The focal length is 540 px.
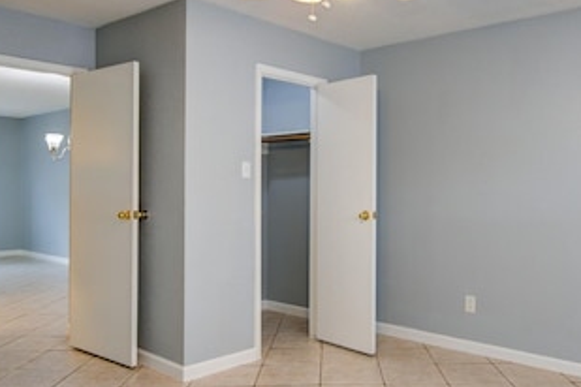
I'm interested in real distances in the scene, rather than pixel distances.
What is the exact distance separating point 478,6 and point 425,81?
825 millimetres

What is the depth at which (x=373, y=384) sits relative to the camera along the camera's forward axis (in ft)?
10.4

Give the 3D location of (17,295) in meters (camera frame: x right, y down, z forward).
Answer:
(-2.85, 1.09, 6.24)

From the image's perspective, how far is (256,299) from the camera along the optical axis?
3.66m

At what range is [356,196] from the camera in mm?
3829

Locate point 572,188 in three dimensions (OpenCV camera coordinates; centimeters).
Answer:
(177, -3, 315)

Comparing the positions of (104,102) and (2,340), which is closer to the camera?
(104,102)

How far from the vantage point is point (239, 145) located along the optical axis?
11.7ft

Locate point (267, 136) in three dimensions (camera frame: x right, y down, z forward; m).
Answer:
(-0.17, -0.52, 4.94)

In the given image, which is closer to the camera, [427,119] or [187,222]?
[187,222]

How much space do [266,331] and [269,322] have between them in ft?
1.03

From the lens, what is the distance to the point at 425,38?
391cm

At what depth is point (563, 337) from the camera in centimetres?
320

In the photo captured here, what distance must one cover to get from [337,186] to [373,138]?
1.57 feet

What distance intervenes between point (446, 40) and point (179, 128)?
1.98 m

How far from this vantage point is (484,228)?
3.59 metres

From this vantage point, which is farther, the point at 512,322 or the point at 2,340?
the point at 2,340

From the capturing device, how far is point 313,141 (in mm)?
4158

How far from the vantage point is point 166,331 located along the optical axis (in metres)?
3.46

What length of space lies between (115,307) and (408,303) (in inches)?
81.5

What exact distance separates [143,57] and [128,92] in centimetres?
28
